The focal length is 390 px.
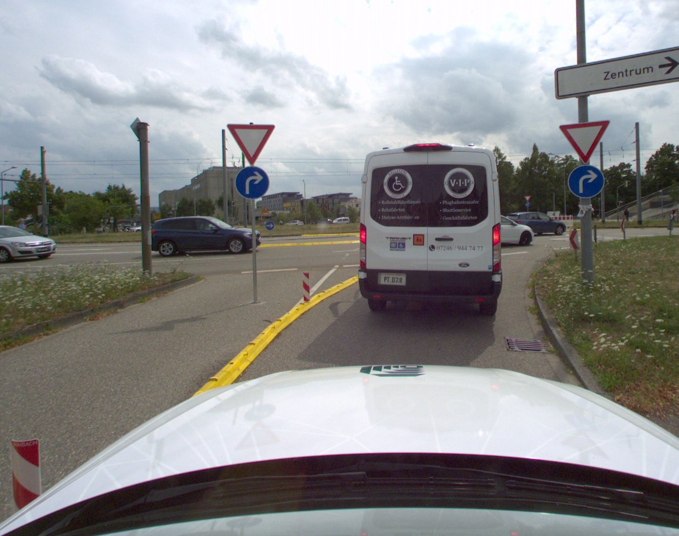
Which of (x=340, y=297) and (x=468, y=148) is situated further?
(x=340, y=297)

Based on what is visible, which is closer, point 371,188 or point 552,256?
point 371,188

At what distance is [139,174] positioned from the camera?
9468 mm

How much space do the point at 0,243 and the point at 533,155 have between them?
60488mm

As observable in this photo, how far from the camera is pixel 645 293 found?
5.12 m

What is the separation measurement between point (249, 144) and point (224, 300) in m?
2.85

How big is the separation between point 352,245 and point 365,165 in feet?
43.2

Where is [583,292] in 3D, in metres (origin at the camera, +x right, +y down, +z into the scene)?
(4.11, 0.41, 6.12)

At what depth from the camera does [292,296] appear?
757cm

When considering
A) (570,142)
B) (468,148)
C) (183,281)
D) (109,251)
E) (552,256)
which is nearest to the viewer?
(468,148)

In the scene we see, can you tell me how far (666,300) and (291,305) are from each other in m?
5.60

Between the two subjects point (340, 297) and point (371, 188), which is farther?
point (340, 297)

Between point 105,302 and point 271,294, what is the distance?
267cm

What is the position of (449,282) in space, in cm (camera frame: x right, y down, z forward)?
(145, 18, 497)

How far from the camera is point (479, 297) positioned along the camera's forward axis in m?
4.95

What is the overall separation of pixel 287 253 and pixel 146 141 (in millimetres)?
7590

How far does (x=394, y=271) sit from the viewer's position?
17.2 ft

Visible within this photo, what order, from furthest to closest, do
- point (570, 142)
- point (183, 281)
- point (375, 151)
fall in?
1. point (183, 281)
2. point (570, 142)
3. point (375, 151)

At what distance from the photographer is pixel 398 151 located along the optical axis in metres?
5.19

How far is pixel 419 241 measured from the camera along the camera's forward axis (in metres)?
5.05

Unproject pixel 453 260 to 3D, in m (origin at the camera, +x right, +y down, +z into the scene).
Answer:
(1.53, -0.11, 4.99)

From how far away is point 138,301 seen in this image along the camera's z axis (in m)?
7.76

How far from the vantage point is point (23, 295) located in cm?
749
